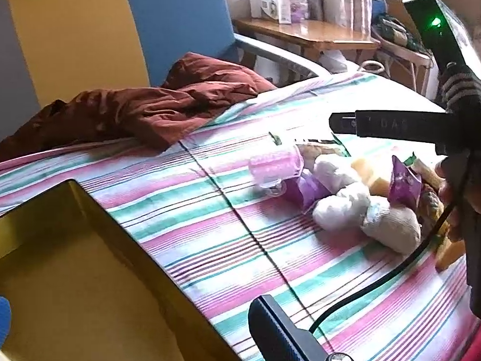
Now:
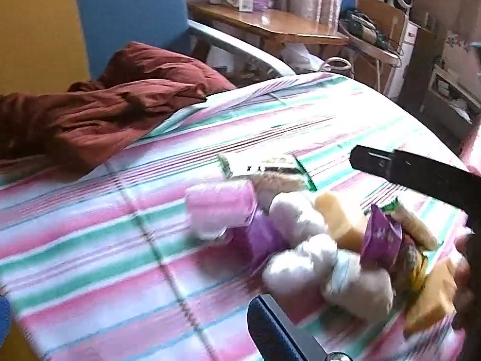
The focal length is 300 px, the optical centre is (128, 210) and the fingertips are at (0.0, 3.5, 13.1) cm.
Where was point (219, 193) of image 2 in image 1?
[273, 155]
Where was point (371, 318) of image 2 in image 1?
[405, 250]
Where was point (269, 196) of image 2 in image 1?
[313, 160]
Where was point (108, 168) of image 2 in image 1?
[183, 146]
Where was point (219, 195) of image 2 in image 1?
[274, 156]
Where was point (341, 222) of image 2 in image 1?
[370, 175]
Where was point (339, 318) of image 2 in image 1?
[378, 249]
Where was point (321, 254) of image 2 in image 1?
[356, 196]
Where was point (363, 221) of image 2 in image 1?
[388, 174]
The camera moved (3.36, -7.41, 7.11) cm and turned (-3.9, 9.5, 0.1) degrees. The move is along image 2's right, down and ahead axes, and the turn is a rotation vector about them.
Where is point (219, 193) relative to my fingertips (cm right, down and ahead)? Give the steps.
Match in image 1: (273, 155)
Lens distortion: too large to triangulate
Depth ≈ 27.1 cm
Right of the camera ≈ 8.5 cm
Down from the camera ≈ -1.6 cm
Offset = (right, down, depth) - fingertips = (8.5, -1.6, 27.1) - (0.0, 3.5, 13.1) = (8.5, -5.1, 14.0) cm
If I closed now, would that point be between the fingertips? no
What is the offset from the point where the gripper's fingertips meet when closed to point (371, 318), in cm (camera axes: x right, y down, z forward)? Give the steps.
Match in image 1: (405, 250)
Lens distortion: too large to triangulate
Depth ≈ 18.9 cm
Right of the camera ≈ 22.0 cm
Down from the camera ≈ 9.8 cm
Offset = (right, down, depth) - fingertips = (22.0, 9.8, 18.9) - (0.0, 3.5, 13.1) = (22.0, 6.3, 5.8) cm
If I closed now, would that point be between the fingertips? no
